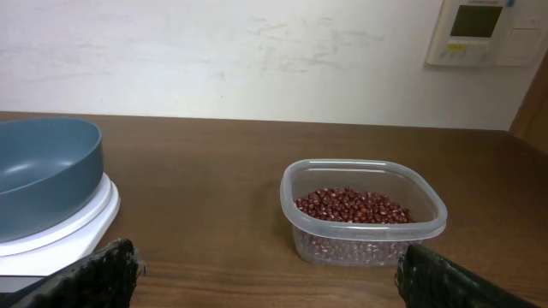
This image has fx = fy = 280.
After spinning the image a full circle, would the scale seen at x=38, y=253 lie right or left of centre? left
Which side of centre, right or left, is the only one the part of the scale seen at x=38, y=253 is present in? left
